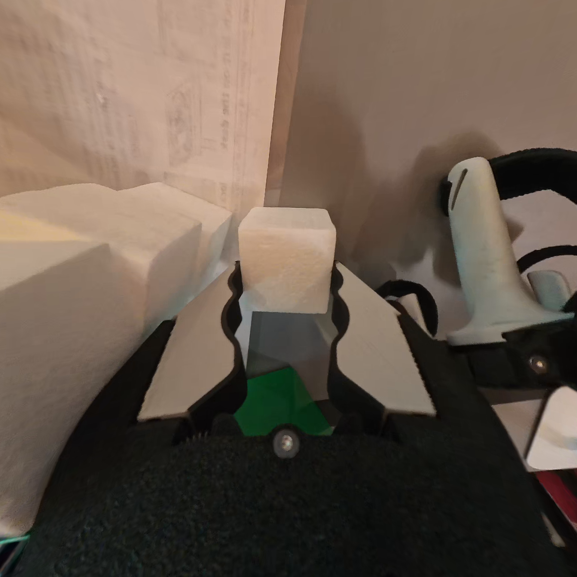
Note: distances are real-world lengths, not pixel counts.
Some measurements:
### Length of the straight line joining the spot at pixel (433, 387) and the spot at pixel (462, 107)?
14.9 cm.

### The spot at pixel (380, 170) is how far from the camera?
14.6 cm.

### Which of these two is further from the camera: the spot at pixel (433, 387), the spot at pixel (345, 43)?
The spot at pixel (345, 43).

